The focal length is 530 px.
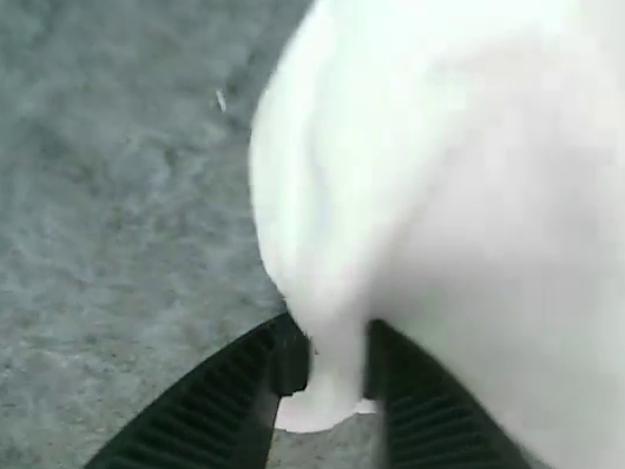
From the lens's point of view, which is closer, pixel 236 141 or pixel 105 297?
pixel 236 141

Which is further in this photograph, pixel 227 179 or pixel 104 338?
pixel 104 338

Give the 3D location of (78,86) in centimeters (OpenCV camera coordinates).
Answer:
(-3.7, -2.3, 8.7)

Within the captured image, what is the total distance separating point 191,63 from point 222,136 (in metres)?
0.012

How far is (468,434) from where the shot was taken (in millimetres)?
90

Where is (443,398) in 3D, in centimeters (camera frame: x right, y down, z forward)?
(2.5, 3.1, 9.9)

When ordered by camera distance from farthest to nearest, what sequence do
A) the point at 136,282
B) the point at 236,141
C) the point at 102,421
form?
the point at 102,421 → the point at 136,282 → the point at 236,141

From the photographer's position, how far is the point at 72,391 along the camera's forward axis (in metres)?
0.135

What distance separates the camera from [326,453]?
13.0 centimetres

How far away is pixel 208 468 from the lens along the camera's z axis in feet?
0.279

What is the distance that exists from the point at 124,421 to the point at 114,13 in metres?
0.102

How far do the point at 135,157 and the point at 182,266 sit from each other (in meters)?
0.024

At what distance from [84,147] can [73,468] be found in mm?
108

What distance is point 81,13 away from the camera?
8.0 cm

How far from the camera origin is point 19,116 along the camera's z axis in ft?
0.301

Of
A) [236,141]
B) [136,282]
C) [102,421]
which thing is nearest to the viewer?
[236,141]

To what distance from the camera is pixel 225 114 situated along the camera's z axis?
8.6cm

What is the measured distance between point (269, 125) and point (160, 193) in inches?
0.95

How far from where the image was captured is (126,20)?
3.13 inches

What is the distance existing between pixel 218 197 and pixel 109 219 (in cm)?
2.3

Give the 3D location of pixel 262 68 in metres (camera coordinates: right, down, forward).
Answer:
(-0.007, -0.025, 0.081)

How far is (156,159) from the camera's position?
92mm
